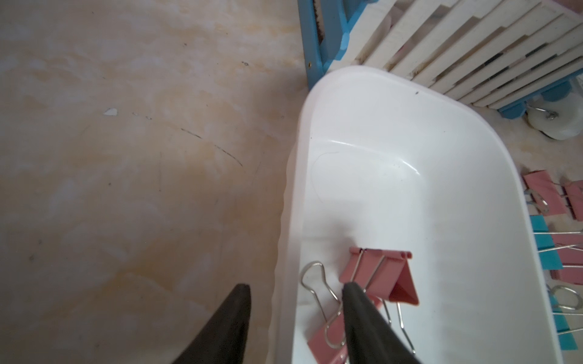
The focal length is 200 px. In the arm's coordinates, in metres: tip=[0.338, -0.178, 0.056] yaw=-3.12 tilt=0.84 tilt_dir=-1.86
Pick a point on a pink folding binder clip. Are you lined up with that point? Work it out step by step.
Pink folding binder clip: at (377, 268)
Where the gripper would land if lowered vertically: (270, 282)
Gap right in the picture ~ 0.055 m
Gap up in the picture ~ 0.009 m
Picture right, in the arm's axes = (cos(yaw), sin(yaw)) = (cos(-3.12), sin(-3.12)) = (-1.000, -0.022)
Picture up, in the arm's axes = (-sin(yaw), cos(yaw)) = (0.022, -1.000)
Move = gap right * picture right + gap up * picture up = 0.055 * (-1.000, -0.022) + 0.009 * (0.022, -1.000) = (-0.055, -0.010) m
Target = tip + move = (0.338, -0.178) + (-0.055, -0.010) = (0.283, -0.188) m
Length of the move = sqrt((-0.055)**2 + (-0.010)**2) = 0.056 m
Lined up (within 0.02 m)? 0.056 >= 0.02, so no
